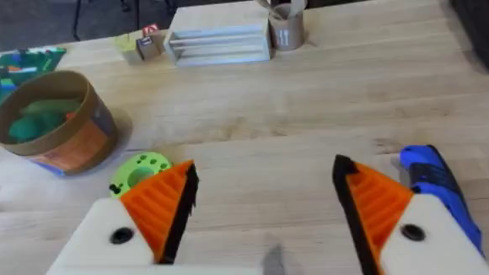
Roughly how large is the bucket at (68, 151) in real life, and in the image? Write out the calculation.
True span ~ 16.0 cm
Edges: (18, 87), (96, 165)
Span in pixels = sqrt((96 - 18)**2 + (165 - 87)**2) = 110 px
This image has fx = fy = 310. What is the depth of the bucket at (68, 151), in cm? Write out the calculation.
Distance = focal length * true span / span in pixels = 310 * 16.0 / 110 = 45.1 cm
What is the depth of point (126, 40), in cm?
61.1
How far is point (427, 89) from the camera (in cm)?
46.2
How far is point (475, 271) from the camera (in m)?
0.10
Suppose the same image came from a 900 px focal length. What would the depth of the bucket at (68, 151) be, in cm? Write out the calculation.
Distance = focal length * true span / span in pixels = 900 * 16.0 / 110 = 130.9 cm
